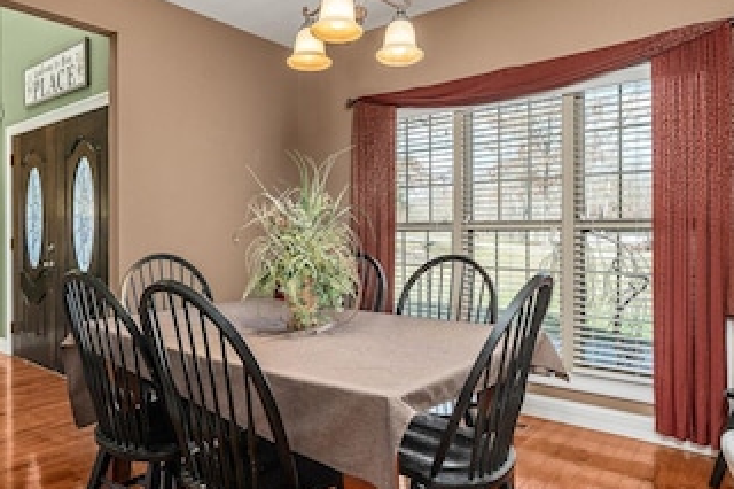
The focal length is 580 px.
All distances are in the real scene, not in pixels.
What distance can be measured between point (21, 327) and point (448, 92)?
413 centimetres

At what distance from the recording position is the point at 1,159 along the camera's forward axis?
503cm

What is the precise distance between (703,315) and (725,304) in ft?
0.38

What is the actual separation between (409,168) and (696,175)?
5.74 ft

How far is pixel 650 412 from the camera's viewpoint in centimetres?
337

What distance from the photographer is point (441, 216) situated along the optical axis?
4062mm

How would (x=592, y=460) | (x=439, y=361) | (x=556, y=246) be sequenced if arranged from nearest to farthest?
(x=439, y=361), (x=592, y=460), (x=556, y=246)

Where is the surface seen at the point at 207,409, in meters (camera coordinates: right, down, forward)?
(-0.46, 0.46, 1.59)

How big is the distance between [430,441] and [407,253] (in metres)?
2.33

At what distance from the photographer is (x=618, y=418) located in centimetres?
344

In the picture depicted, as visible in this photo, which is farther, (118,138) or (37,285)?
(37,285)

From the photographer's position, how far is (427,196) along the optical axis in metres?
4.12

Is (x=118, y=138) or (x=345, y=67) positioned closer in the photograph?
(x=118, y=138)

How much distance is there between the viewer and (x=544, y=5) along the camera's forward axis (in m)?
3.55

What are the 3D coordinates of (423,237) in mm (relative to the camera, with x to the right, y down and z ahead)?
(365, -64, 4159)

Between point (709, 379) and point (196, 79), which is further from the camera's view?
point (196, 79)

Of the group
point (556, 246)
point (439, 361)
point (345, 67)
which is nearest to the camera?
point (439, 361)

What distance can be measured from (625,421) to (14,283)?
4898 mm

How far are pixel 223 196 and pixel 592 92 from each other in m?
2.47

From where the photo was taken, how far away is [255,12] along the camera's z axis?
3907mm

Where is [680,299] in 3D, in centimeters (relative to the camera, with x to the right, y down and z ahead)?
(155, 26, 316)

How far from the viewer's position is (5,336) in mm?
5043

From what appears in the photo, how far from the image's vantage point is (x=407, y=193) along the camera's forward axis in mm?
4216
